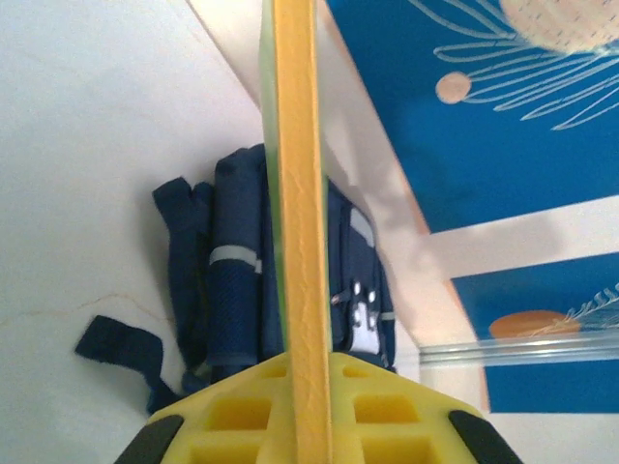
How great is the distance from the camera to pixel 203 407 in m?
0.066

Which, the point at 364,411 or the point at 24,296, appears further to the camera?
the point at 24,296

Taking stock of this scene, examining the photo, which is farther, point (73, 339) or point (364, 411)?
point (73, 339)

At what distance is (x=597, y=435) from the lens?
665 mm

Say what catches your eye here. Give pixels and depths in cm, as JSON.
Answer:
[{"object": "held book", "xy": [302, 213], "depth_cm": 5.5}]

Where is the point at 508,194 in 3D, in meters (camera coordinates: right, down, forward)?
(0.269, -0.050, 0.514)

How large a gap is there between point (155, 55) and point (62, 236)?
18.5 centimetres

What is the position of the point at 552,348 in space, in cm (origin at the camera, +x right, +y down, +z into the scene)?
(49.3, 23.8, 76.4)

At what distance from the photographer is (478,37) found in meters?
0.374

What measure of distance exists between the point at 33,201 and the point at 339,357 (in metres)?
0.212

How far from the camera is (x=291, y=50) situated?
52 millimetres

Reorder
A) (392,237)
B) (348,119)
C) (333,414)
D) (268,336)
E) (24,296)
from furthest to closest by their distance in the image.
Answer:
1. (392,237)
2. (348,119)
3. (268,336)
4. (24,296)
5. (333,414)

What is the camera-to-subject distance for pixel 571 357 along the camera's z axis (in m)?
0.749

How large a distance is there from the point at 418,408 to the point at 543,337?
2.812ft

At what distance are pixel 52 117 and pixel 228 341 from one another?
7.21 inches

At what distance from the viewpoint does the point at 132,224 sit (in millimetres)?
269

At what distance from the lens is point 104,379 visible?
227 mm

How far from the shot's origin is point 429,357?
866mm
